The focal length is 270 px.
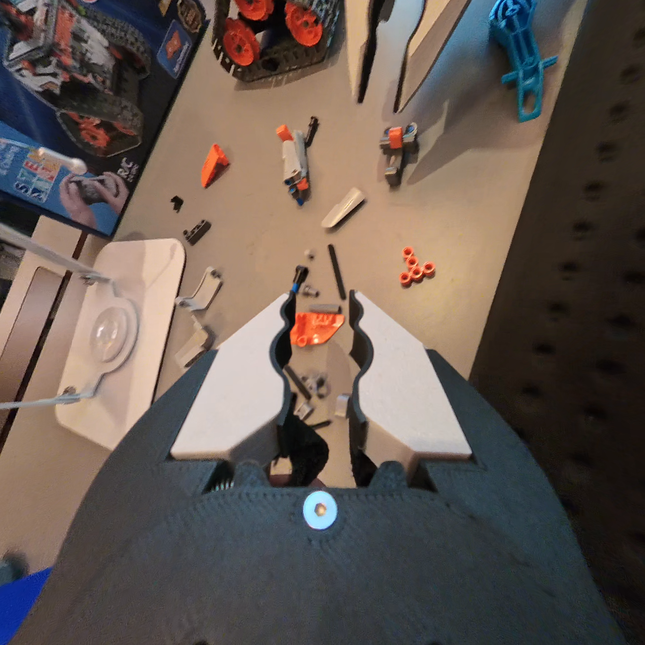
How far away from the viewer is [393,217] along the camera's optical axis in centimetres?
20.1

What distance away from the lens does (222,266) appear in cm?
26.2

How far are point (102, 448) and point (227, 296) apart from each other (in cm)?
21.3

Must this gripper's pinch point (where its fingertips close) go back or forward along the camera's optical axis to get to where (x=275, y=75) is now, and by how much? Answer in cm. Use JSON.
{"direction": "forward", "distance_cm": 13.1}

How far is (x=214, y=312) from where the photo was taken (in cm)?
25.5

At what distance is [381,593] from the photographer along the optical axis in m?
0.040

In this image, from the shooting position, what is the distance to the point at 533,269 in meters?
0.143

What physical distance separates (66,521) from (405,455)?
0.405 metres

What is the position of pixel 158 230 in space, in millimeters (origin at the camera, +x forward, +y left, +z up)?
(315, 191, 107)

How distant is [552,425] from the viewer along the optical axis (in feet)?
0.414

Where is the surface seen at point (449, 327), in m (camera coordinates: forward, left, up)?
(0.171, -0.080, -0.003)

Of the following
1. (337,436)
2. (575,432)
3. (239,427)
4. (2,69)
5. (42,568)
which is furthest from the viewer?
(42,568)

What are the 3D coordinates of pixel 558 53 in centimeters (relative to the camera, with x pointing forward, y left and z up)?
(17.5, -15.3, 17.5)

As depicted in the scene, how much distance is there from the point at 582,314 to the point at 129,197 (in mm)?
465

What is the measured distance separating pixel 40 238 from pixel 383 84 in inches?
22.00

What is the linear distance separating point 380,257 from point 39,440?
45.5cm

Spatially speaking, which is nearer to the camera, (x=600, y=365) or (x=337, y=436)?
(x=600, y=365)

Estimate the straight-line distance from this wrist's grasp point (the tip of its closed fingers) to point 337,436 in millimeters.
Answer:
101

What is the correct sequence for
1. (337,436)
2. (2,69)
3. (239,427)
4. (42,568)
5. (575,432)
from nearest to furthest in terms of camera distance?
(239,427) → (575,432) → (337,436) → (2,69) → (42,568)

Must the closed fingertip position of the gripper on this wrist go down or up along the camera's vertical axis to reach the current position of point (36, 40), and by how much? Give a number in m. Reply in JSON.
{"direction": "up", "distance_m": 0.245}

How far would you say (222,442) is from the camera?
2.53 inches

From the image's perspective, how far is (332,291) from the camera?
210mm

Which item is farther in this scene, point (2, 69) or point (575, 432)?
point (2, 69)

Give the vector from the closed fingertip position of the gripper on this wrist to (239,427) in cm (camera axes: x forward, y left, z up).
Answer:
(-8.4, 2.1, -4.2)

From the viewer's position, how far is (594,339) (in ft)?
0.413

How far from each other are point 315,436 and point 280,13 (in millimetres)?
377

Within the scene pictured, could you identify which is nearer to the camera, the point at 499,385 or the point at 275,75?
the point at 499,385
